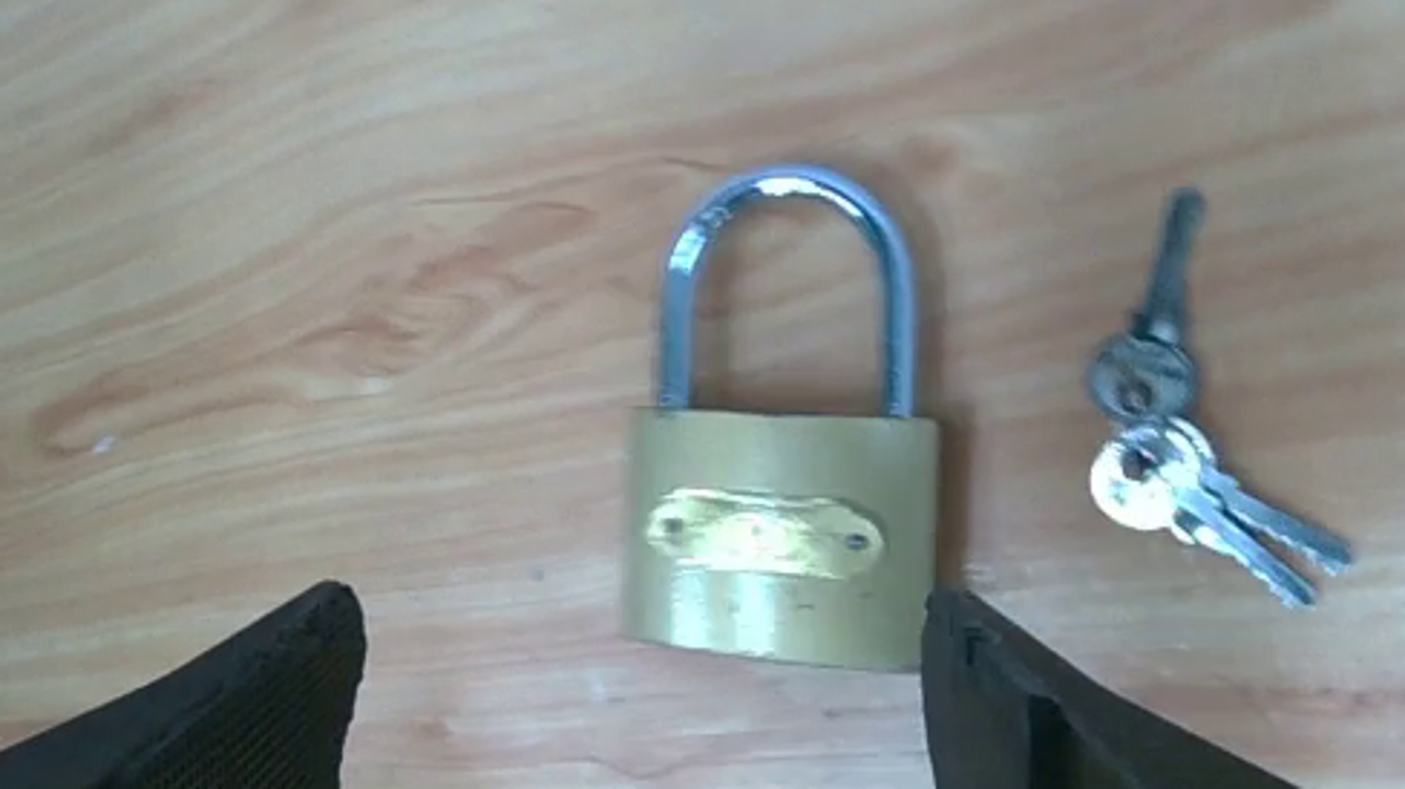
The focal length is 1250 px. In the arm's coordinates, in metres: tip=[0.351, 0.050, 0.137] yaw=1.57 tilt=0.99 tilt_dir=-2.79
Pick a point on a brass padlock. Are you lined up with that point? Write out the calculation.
Brass padlock: pixel (778, 551)
Going straight down, the gripper lands at: (926, 572)
Offset right in the image ≈ -0.025 m
Offset up in the image ≈ 0.004 m
Image right, in the arm's axes = (cos(yaw), sin(yaw)) = (cos(1.57), sin(1.57)) = (0.001, 1.000)
Image up, in the arm's axes = (-sin(yaw), cos(yaw)) = (-1.000, 0.001)
Move = offset right × image right + offset up × image up = -0.025 × (0.001, 1.000) + 0.004 × (-1.000, 0.001) = (-0.004, -0.025) m
New position = tip + move = (0.351, 0.050) + (-0.004, -0.025) = (0.347, 0.025) m
Distance to move = √((-0.004)² + (-0.025)²) = 0.025 m
Lined up (within 0.02 m)? 0.025 ≥ 0.02, so no
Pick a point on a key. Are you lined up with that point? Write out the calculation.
Key: pixel (1141, 375)
Going straight down, the gripper lands at: (926, 572)
Offset right in the image ≈ 0.042 m
Offset up in the image ≈ 0.037 m
Image right, in the arm's axes = (cos(yaw), sin(yaw)) = (cos(1.57), sin(1.57)) = (0.001, 1.000)
Image up, in the arm's axes = (-sin(yaw), cos(yaw)) = (-1.000, 0.001)
Move = offset right × image right + offset up × image up = 0.042 × (0.001, 1.000) + 0.037 × (-1.000, 0.001) = (-0.037, 0.042) m
New position = tip + move = (0.351, 0.050) + (-0.037, 0.042) = (0.314, 0.092) m
Distance to move = √((-0.037)² + 0.042²) = 0.056 m
Lined up (within 0.02 m)? 0.056 ≥ 0.02, so no
